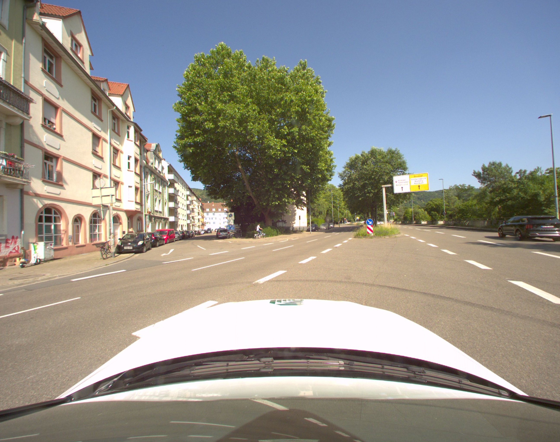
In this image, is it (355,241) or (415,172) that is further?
(415,172)

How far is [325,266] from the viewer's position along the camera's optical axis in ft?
23.5

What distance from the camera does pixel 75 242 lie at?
1546 cm

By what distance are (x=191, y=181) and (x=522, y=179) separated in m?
41.8

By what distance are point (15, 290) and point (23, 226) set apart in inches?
304

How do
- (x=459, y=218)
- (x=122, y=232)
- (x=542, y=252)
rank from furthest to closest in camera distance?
(x=459, y=218) > (x=122, y=232) > (x=542, y=252)

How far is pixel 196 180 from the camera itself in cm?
2892

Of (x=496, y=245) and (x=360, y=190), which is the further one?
(x=360, y=190)

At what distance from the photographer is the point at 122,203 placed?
22.4 meters

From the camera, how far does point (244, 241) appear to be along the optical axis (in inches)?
917

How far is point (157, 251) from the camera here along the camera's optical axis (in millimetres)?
16383

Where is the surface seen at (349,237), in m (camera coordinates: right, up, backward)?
(6.23, -1.72, -20.02)

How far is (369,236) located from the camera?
61.5 feet

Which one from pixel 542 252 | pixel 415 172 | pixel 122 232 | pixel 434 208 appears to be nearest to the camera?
pixel 542 252

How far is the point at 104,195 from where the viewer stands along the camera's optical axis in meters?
13.0

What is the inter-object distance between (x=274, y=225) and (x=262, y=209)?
4.03 m

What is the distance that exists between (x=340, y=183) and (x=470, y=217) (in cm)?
2535

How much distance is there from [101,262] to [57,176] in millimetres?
7912

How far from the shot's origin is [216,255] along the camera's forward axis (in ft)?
39.0

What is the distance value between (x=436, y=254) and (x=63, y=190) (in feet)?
73.7

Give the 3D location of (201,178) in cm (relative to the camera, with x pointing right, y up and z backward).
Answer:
(-1176, 576, -2970)

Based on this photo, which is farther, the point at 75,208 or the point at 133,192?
the point at 133,192

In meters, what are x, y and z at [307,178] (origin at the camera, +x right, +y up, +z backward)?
(2.90, 4.99, -25.67)
